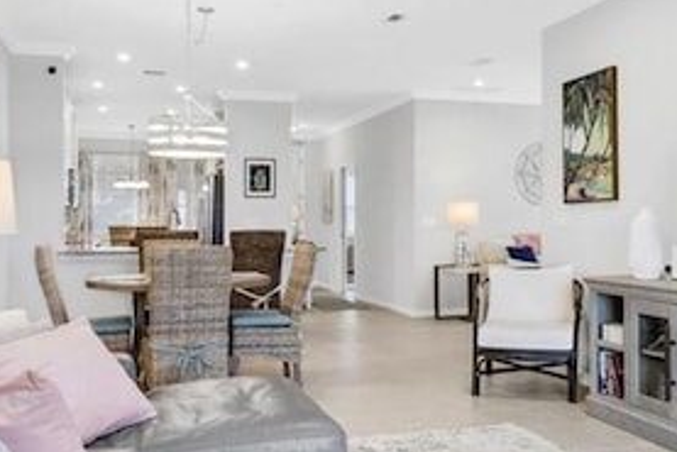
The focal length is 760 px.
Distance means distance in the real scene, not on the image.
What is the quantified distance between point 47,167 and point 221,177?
350 cm

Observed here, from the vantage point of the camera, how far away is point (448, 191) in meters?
9.41

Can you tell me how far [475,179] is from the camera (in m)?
9.54

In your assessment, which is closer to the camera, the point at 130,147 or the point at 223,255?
the point at 223,255

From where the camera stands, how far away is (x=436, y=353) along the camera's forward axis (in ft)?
22.1

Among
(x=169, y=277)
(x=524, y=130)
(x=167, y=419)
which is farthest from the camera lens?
(x=524, y=130)

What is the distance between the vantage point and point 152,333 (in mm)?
4474

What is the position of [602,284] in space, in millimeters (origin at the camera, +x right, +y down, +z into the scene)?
(1572, 354, 4420)

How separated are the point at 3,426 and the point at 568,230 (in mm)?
4733

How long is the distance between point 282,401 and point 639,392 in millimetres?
2383

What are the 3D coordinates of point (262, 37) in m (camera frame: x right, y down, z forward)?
(-0.64, -1.60, 6.67)

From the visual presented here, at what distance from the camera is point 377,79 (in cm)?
851

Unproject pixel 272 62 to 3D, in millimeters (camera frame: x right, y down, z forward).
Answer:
(-634, -1597, 7652)

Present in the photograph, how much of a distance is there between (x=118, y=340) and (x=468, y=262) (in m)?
5.26

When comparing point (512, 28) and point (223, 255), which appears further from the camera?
point (512, 28)

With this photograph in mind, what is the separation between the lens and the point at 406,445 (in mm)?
3886

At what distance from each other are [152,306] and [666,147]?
127 inches

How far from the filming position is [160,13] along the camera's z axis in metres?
5.98

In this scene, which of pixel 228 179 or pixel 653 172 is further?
pixel 228 179

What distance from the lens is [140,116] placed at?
1167 centimetres

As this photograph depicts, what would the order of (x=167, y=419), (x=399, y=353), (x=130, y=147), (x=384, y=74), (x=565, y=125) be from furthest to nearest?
(x=130, y=147), (x=384, y=74), (x=399, y=353), (x=565, y=125), (x=167, y=419)

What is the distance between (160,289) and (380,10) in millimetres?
2786

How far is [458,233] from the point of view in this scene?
9.39 metres
